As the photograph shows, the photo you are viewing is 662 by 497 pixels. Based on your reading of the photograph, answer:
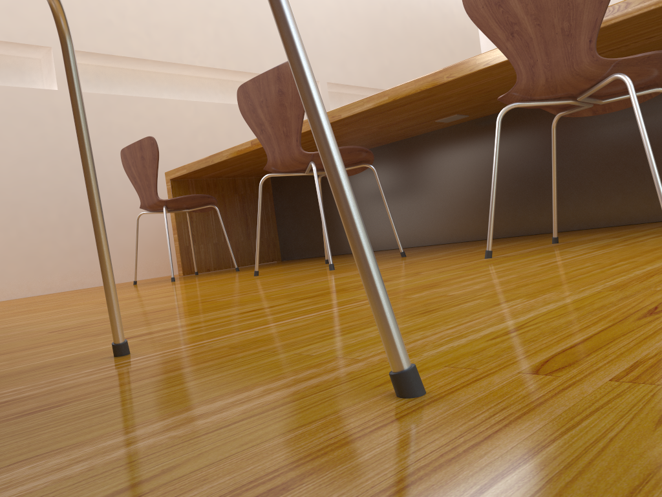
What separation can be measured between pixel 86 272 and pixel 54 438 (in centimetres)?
341

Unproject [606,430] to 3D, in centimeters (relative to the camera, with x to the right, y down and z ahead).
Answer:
(12, 8, 24)

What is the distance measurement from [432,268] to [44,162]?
2875mm

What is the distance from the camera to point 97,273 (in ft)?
11.6

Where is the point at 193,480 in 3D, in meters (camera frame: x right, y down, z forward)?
(-0.06, 0.10, 0.25)

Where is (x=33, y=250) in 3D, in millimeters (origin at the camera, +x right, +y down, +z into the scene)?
(-1708, 13, 3297)

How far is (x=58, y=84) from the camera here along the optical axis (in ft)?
11.4

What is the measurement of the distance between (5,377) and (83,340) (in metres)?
0.24

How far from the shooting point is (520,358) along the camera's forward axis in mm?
385

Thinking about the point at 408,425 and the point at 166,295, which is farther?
the point at 166,295

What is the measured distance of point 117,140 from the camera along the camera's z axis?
369cm

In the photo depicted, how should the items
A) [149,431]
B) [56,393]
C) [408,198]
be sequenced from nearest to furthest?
[149,431] → [56,393] → [408,198]

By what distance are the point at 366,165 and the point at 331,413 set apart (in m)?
1.81

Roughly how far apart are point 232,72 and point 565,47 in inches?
139

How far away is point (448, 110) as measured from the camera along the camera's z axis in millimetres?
2354

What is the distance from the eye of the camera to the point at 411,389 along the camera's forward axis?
328 millimetres

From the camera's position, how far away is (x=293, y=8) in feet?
15.8

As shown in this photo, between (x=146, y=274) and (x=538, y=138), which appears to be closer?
(x=538, y=138)

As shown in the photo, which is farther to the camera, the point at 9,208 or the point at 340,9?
the point at 340,9

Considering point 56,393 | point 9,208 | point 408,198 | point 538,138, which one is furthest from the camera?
point 9,208

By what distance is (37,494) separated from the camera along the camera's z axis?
0.84 ft

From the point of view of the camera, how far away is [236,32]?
440 cm

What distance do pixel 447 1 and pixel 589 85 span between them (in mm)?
5728
